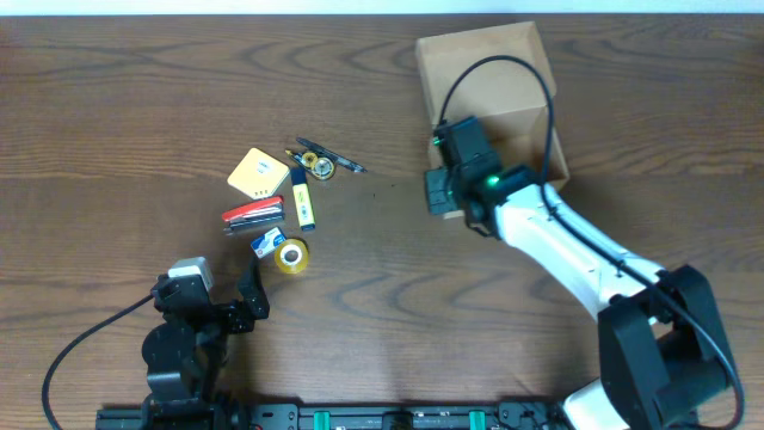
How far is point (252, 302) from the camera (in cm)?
71.4
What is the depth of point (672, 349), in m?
0.47
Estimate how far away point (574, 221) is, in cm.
53.6
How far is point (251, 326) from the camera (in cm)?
72.4
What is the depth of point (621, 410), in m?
0.49
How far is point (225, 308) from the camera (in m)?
0.69
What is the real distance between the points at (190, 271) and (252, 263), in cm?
9.7
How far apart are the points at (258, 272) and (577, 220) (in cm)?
43.6
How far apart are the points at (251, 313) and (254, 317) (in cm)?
1.0
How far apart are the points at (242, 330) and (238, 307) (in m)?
0.05
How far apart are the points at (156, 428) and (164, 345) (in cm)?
9.6
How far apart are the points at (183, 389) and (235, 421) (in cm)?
13.9
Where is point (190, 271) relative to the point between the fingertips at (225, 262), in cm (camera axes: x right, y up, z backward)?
-4.7, -1.3, 0.8
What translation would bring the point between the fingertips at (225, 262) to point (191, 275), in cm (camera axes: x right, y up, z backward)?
-4.8, -1.9, 0.1
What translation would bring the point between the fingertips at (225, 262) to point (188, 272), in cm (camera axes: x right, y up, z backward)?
-4.8, -1.4, 1.5
